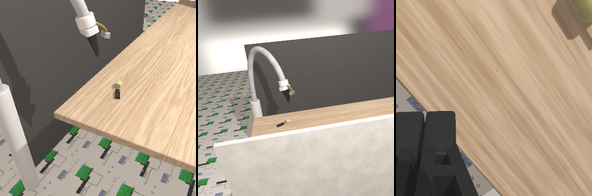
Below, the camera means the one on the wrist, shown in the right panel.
Work out whether point <470, 133> or point <408, 98> is the more distant one. Format: JSON

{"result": "point <408, 98>"}

closest to cam between point <499, 89> and point <556, 183>? Format: JSON

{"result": "point <499, 89>"}

Point <474, 170> — depth (centimeters)? Roughly is fine. Format: JSON

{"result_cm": 98}

What distance separates point <461, 109> from the camera (centimeters)? Roughly is fine. Format: JSON

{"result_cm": 19}

distance point <408, 98> and point <499, 89>
(in centimeters) Roughly is fine. Format: JSON

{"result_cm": 71}

I'd like the distance from the camera to point <589, 177>. (in centimeters) Roughly is fine. Format: JSON

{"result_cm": 24}

